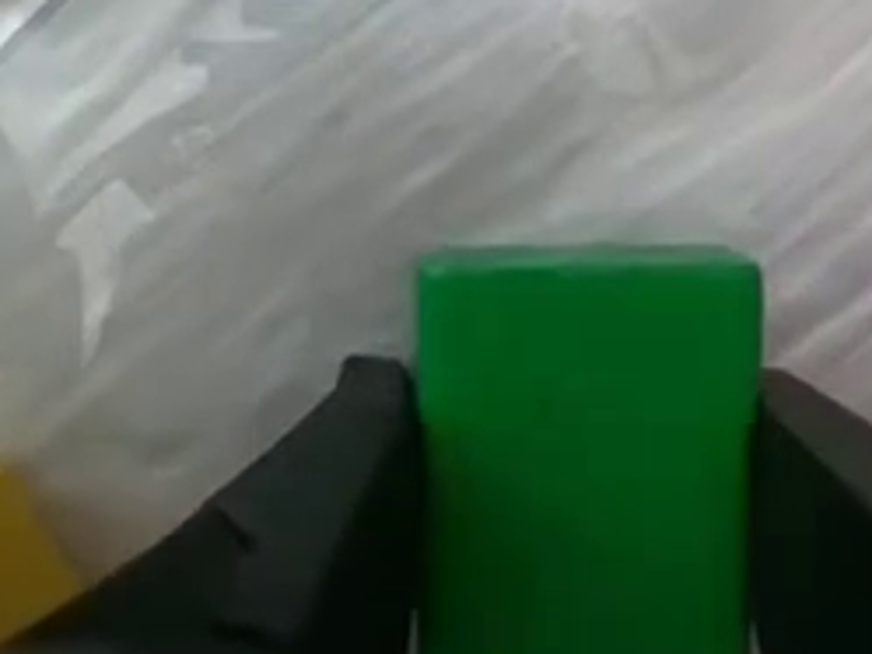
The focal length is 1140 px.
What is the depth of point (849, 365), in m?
0.112
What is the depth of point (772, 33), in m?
0.108
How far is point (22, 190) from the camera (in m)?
0.105
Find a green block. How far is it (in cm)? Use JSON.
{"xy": [590, 498], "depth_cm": 9.3}
